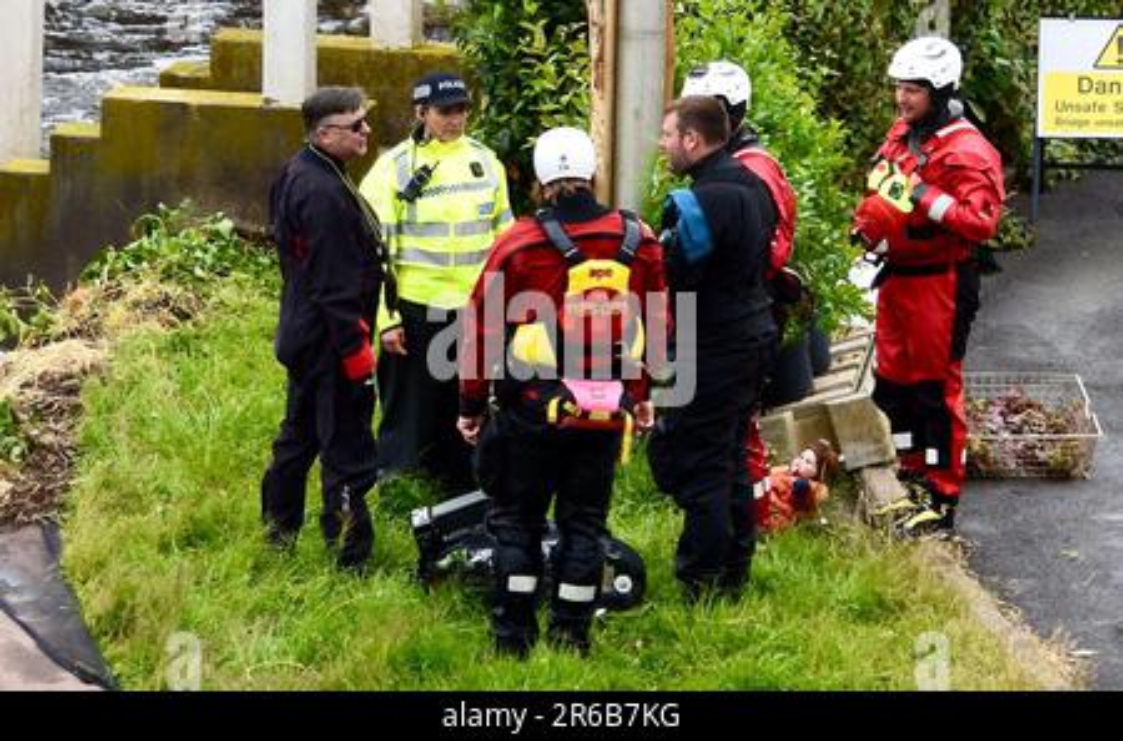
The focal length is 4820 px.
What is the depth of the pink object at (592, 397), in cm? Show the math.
Edge pixels: (563, 384), (623, 385)
Physical span ≈ 19.9 cm
Span in pixels = √((623 - 563)² + (385 - 384)²) = 60 px
Depth = focal length × physical span / span in pixels = 4820 × 19.9 / 60 = 1598.6 cm
